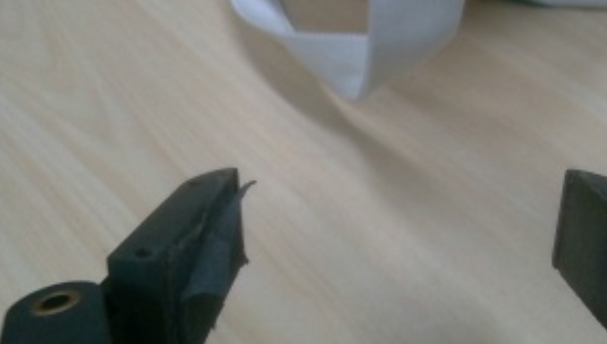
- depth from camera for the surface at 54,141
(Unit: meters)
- 0.181 meters.
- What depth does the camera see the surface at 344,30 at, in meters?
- 0.192 meters.
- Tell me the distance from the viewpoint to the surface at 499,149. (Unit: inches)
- 6.1 inches.
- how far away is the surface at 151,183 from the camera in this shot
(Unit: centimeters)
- 16.7 centimeters.
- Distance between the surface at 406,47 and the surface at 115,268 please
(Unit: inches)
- 3.4 inches.
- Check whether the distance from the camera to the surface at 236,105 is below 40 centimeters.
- Yep.
